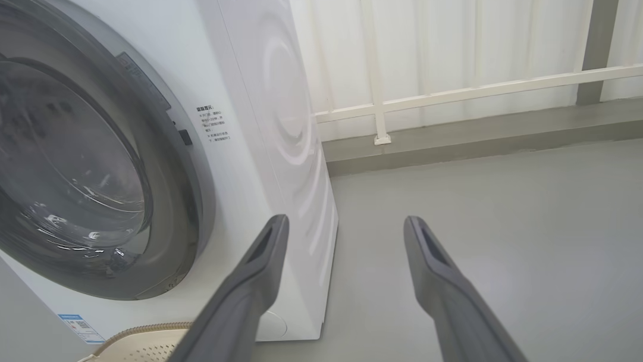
Depth to the spot at pixel (511, 266), please. Answer: approximately 25.6 inches
Depth to the spot at pixel (523, 291), please. Answer: approximately 23.0 inches
Depth to the spot at pixel (571, 62), please. Answer: approximately 42.8 inches
Depth to the spot at pixel (359, 173), please. Answer: approximately 49.6 inches
